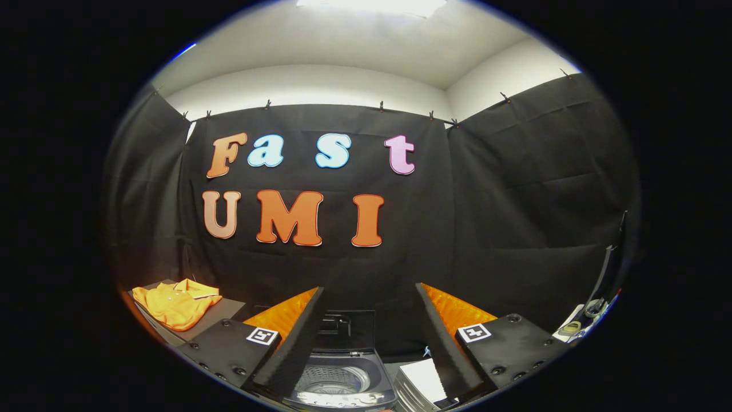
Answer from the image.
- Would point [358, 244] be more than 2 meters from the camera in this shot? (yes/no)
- No.
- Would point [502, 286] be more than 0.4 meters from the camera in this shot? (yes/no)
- Yes.
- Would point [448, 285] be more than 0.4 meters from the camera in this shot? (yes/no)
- Yes.
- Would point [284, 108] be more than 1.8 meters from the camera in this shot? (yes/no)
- No.
